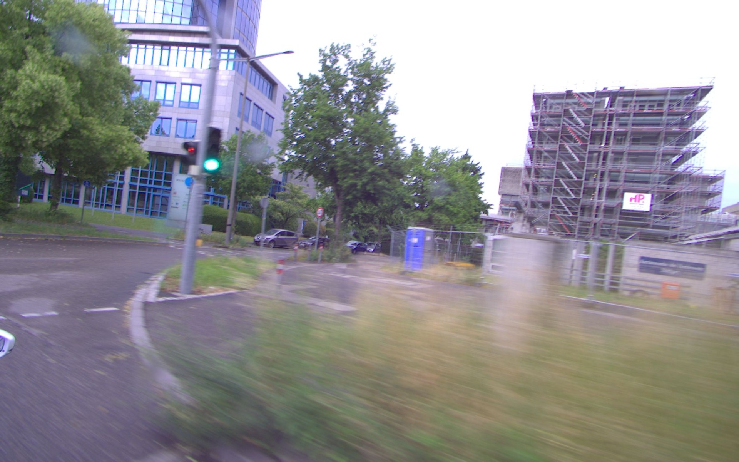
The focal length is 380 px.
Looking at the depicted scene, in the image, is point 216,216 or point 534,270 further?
point 216,216

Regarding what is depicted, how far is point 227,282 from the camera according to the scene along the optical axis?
861cm

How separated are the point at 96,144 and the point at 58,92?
350 centimetres

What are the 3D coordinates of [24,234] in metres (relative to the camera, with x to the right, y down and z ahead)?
(-12.45, -0.23, 13.64)

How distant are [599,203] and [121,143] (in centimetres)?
4984

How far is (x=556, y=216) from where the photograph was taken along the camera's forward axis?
155 feet

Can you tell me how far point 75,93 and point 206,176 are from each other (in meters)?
9.84

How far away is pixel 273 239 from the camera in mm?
31408

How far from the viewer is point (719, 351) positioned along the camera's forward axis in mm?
2264

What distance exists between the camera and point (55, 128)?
38.6ft

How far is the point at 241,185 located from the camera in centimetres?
2751

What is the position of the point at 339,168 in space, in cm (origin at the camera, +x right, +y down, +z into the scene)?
(-166, -373, 2012)

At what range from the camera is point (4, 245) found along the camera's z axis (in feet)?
38.1

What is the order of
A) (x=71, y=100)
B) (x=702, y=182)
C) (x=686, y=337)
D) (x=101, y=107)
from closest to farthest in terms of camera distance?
(x=686, y=337) → (x=71, y=100) → (x=101, y=107) → (x=702, y=182)

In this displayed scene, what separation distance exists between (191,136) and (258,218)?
13.4 meters

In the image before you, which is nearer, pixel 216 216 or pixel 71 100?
pixel 71 100

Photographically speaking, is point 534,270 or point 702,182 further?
point 702,182

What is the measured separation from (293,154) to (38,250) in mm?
12536

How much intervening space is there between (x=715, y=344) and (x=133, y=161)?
18.3m

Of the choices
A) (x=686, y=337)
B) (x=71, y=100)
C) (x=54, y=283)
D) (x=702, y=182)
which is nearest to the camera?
(x=686, y=337)

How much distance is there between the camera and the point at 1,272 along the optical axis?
7.70 metres

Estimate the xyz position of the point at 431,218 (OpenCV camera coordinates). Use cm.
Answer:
(546, -203, 3442)

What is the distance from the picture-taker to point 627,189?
148 ft
